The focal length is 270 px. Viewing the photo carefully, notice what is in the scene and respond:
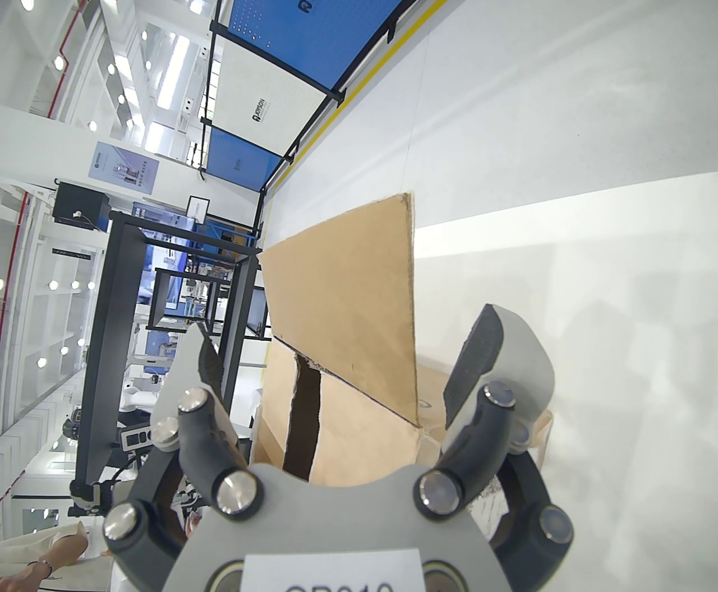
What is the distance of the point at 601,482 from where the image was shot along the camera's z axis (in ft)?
0.59

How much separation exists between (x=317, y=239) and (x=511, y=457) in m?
0.16

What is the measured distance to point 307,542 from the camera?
51 mm

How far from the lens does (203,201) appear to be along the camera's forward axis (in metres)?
2.60

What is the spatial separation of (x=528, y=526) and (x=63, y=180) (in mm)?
4244

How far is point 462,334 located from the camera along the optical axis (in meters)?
0.31

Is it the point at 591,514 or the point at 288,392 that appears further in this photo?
the point at 288,392

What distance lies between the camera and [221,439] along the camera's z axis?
0.07 meters

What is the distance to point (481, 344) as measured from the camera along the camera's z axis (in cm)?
8.6

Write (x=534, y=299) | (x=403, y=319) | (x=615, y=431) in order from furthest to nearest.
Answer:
1. (x=534, y=299)
2. (x=615, y=431)
3. (x=403, y=319)

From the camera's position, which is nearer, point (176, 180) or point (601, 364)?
point (601, 364)

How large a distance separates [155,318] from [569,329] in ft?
5.53

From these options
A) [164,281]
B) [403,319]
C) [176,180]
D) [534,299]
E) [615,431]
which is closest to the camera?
[403,319]

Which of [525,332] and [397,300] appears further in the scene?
[397,300]

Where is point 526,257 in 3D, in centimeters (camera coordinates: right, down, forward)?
(16.7, -3.6, 25.6)

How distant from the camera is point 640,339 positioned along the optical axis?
0.575 feet

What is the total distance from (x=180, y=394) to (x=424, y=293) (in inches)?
13.00

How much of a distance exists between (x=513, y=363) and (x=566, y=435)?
0.20 m

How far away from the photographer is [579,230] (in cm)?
21.9

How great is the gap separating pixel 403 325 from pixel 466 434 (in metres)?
0.07

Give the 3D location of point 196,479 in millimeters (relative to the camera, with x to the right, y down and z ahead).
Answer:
(-36, 43, 61)

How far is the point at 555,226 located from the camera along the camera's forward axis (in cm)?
23.6

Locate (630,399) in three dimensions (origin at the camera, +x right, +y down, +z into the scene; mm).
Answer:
(193, 73, 175)
